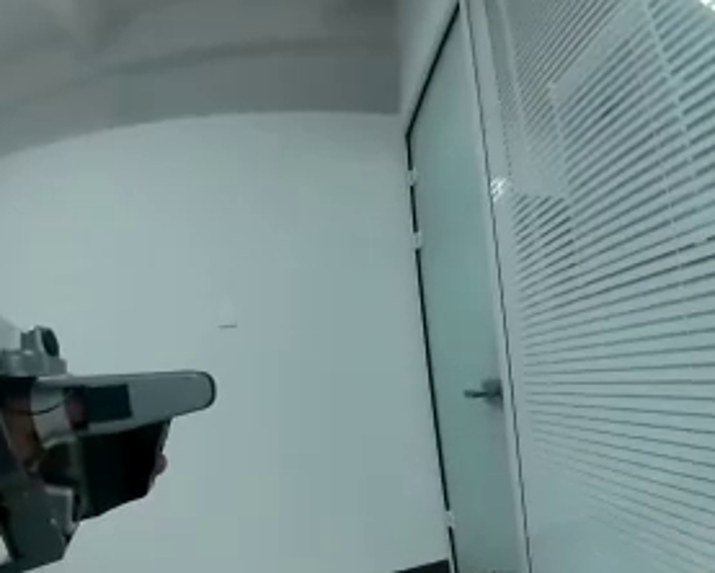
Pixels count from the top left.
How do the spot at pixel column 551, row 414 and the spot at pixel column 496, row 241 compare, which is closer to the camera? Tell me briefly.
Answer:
Going with the spot at pixel column 551, row 414.
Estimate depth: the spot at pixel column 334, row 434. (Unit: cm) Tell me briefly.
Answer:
172.7cm or so.
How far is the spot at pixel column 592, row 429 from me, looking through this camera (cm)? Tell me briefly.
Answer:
Around 57.7cm.
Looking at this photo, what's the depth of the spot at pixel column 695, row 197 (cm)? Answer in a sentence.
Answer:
Its depth is about 38.8cm.
